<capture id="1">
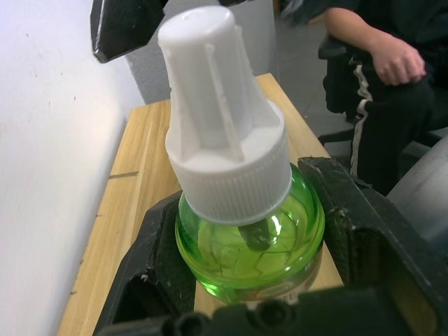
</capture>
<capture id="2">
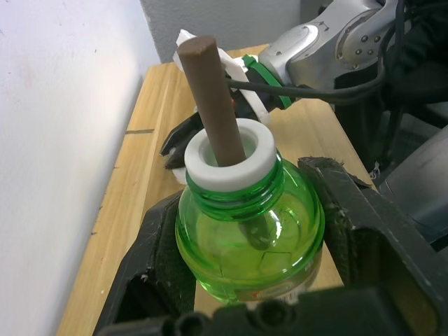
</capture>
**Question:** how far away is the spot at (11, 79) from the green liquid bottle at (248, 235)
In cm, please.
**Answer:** 24.8 centimetres

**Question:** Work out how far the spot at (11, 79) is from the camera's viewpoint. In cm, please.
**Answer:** 22.0 centimetres

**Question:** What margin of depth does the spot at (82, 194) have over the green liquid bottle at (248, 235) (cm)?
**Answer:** 22.4 centimetres

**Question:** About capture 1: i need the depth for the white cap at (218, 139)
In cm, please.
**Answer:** 6.0 centimetres

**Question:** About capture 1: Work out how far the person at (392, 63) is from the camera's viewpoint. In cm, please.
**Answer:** 67.6 centimetres

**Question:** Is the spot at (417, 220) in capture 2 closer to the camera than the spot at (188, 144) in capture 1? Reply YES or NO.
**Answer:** NO

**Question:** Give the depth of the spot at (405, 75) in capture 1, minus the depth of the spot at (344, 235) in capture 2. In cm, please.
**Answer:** 61.0 centimetres

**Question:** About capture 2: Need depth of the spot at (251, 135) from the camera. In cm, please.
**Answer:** 7.3 centimetres

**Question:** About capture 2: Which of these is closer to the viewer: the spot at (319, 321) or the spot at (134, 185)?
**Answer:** the spot at (319, 321)

